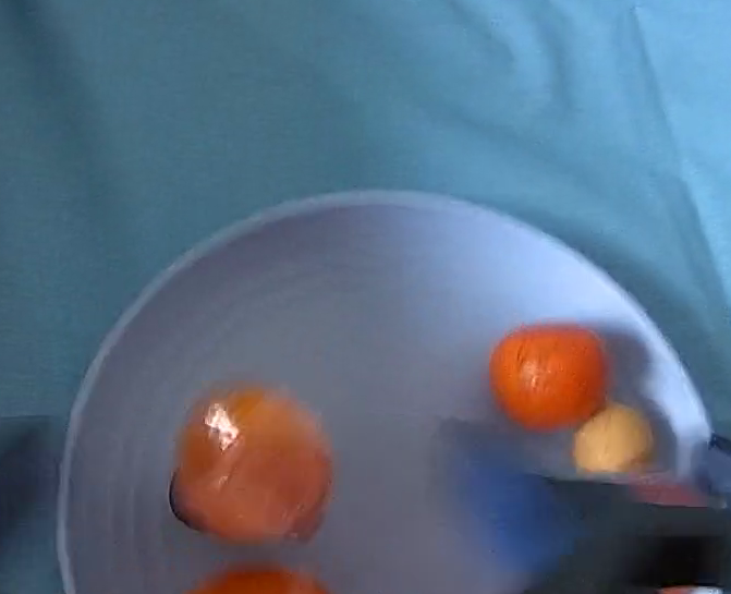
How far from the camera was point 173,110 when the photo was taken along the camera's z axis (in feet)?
0.955

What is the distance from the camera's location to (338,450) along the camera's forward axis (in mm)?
236

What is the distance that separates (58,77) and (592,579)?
0.276m

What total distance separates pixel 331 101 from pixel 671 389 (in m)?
0.166

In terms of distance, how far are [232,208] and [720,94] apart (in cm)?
24.3

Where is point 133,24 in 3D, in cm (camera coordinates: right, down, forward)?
(-9.4, -11.1, 30.8)

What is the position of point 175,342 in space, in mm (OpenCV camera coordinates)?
(-54, 13, 228)

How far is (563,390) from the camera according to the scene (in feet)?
0.781

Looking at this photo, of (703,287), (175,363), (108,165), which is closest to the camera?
(175,363)

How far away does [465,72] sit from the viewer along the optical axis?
0.331 m

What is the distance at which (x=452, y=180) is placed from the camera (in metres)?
0.303

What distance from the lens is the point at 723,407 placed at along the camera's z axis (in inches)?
10.83

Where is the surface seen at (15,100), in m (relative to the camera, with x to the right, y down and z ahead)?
(-0.131, -0.073, 0.279)

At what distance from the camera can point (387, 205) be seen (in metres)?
0.258

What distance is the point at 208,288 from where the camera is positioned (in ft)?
0.772

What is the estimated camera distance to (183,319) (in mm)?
230

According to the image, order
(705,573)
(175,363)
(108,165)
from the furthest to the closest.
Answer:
(108,165), (175,363), (705,573)

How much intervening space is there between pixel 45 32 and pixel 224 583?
0.229m

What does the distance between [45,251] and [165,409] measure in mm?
75

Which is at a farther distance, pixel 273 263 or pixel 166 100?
pixel 166 100

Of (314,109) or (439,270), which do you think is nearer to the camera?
(439,270)

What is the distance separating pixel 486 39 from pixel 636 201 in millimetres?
98

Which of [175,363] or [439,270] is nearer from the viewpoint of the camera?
[175,363]
